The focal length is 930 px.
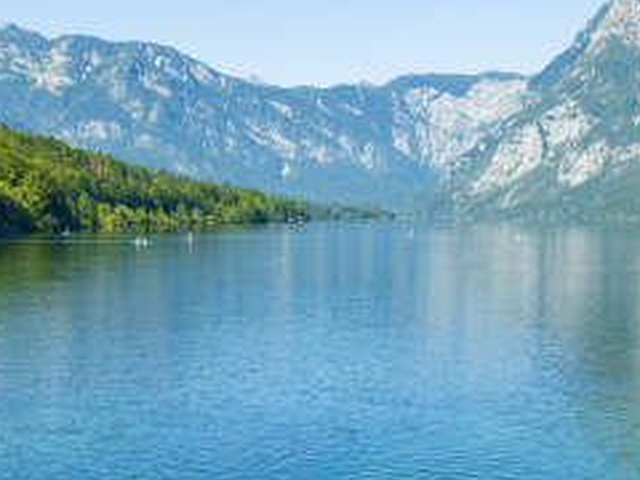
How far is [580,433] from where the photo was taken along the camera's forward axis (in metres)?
46.4

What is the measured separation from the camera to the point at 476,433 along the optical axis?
46900mm

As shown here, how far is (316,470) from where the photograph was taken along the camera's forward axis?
40.4 m

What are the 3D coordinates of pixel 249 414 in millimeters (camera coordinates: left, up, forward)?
(3832, -9739, 51404)

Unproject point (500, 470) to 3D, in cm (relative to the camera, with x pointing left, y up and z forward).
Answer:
(-799, -1023, 4023)

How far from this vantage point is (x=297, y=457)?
140 feet

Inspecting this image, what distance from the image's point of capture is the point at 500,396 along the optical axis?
5584cm

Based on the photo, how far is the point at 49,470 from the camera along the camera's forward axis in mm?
40668

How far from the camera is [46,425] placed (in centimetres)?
4875

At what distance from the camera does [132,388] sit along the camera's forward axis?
192 feet

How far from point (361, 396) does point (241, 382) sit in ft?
28.7

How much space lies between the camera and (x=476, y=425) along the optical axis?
4861 centimetres

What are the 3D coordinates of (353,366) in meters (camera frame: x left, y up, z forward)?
(-2.51, -9.24, 66.75)
